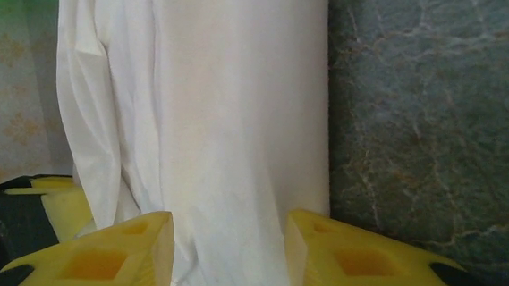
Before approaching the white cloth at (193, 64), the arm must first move 1.2 cm left and 3.1 cm up.
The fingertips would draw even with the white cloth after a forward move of 4.1 cm.
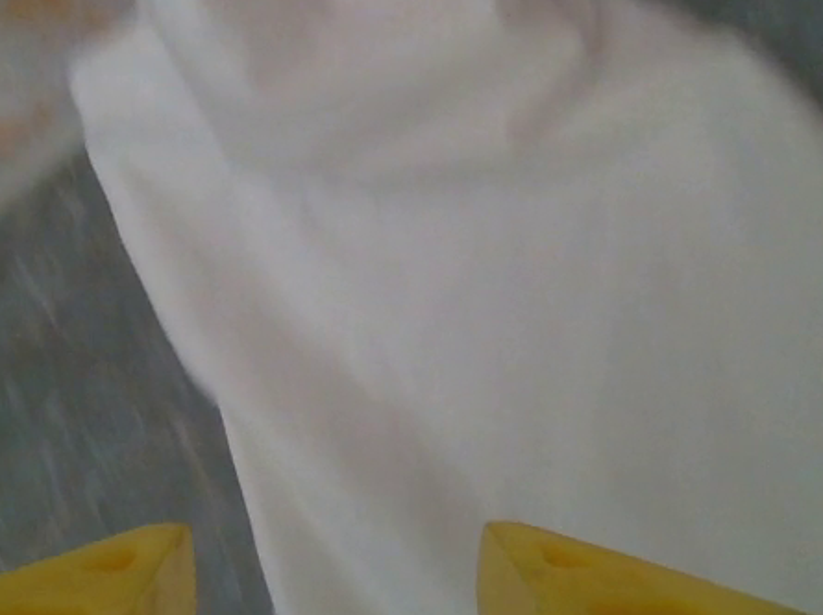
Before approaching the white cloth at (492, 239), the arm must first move 3.6 cm right and 0.9 cm up.
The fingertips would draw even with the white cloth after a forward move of 8.5 cm.
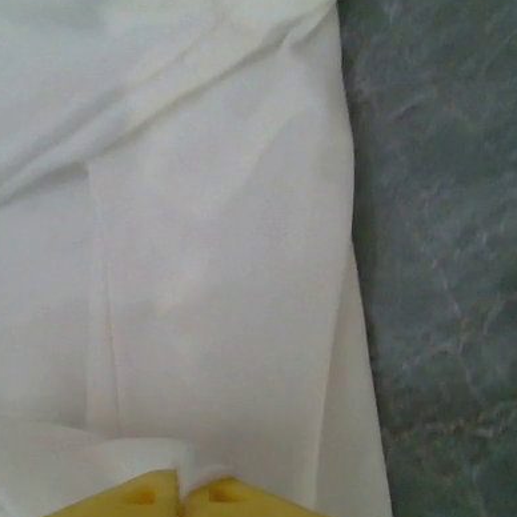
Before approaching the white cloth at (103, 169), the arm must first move 2.7 cm left and 3.5 cm up.
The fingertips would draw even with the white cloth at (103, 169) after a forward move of 10.6 cm.
